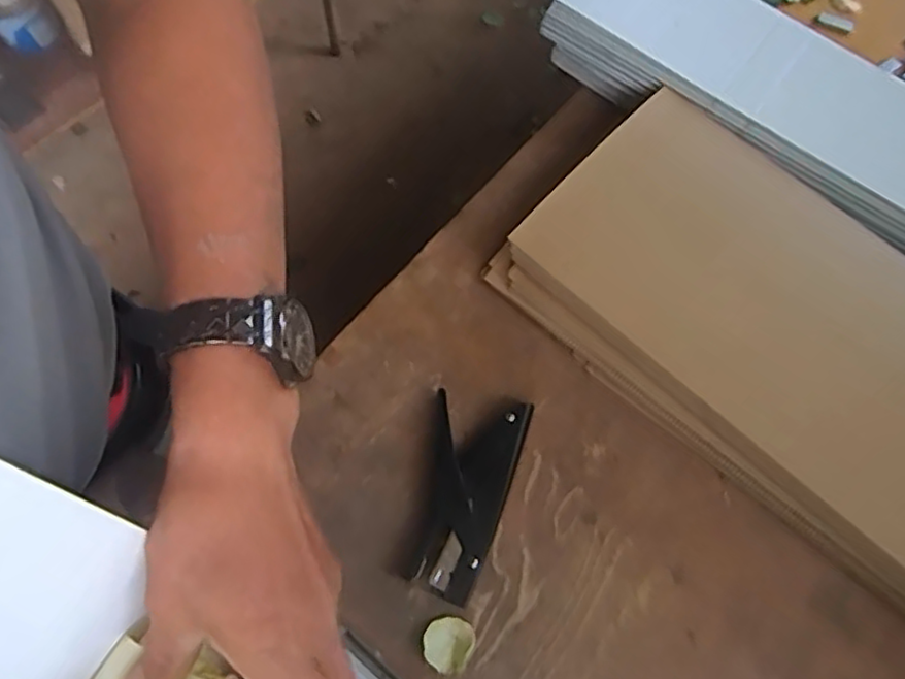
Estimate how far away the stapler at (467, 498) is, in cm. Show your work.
Edge pixels: (508, 398), (460, 608)
Real size: about 16.2 cm
Size in the image = sqrt((508 - 460)^2 + (608 - 398)^2) = 215 px
Focal length: about 680 px
Depth = focal length * real size / size in the image = 680 * 16.2 / 215 = 51.2 cm
